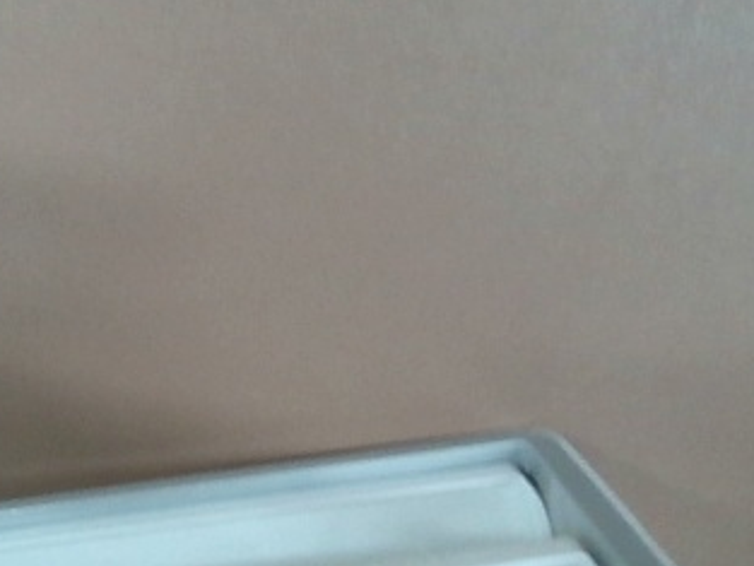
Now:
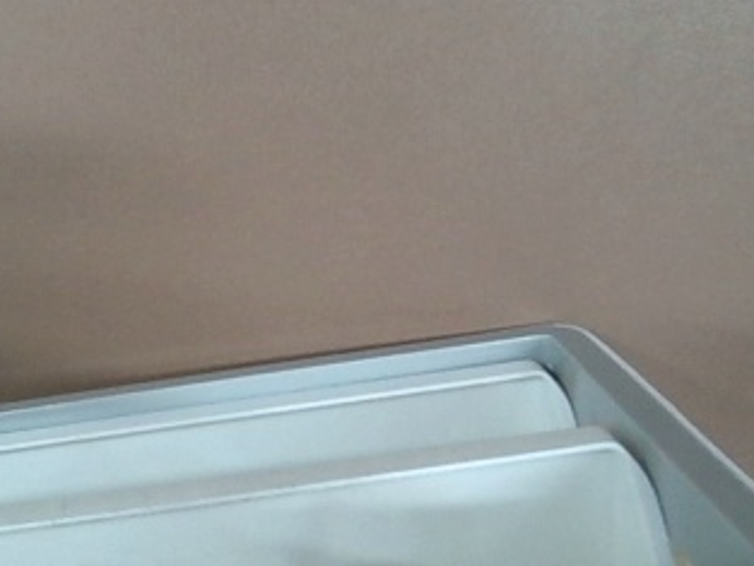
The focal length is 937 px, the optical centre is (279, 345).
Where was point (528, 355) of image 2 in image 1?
[509, 458]
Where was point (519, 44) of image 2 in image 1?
[499, 182]
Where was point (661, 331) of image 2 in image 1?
[630, 435]
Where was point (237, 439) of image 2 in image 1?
[243, 535]
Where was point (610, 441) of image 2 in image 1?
[580, 552]
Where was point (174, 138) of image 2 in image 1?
[188, 261]
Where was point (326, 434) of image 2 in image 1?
[325, 531]
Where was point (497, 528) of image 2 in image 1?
out of view
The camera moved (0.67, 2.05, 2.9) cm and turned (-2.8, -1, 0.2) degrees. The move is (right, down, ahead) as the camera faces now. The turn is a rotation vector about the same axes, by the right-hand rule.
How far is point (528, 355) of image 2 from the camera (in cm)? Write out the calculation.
Match in image 1: (509, 458)
Lens distortion: small
Corrected for the turn = (509, 458) rotated by (2.8, 1, -0.2) degrees = (526, 411)
Disparity in y = 411 - 355 = 56 px
Pixels from centre = 411 - 345 = 66 px
Depth = (focal length * move down - pixels from centre * move ahead) / disparity = (937 * 2.05 - 66 * 2.9) / 56 = (1920.85 - 191.4) / 56 = 1729.45 / 56 = 30.9 cm
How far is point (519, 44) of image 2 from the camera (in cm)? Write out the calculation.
Match in image 1: (499, 182)
Lens distortion: small
Corrected for the turn = (499, 182) rotated by (2.8, 1, -0.2) degrees = (518, 133)
Disparity in y = 133 - 44 = 89 px
Pixels from centre = 133 - 345 = -212 px
Depth = (focal length * move down - pixels from centre * move ahead) / disparity = (937 * 2.05 - (-212) * 2.9) / 89 = (1920.85 - (-614.8)) / 89 = 2535.65 / 89 = 28.5 cm
